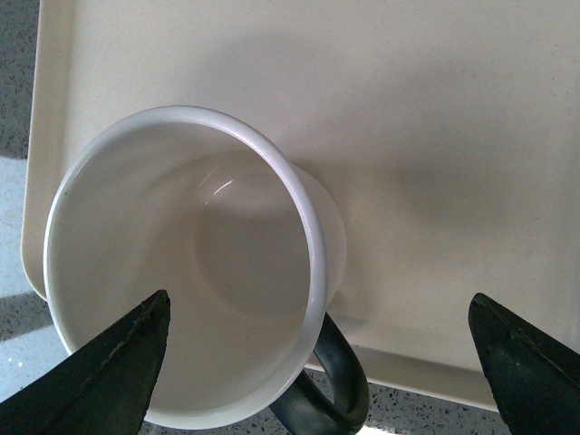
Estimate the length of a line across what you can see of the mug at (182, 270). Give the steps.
Real size: about 12.1 cm
Endpoints: (43, 270), (343, 270)
Size in the image = 343 - 43 = 300 px
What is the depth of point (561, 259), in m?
0.154
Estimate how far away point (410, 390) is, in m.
0.159
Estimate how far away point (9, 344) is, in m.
0.239
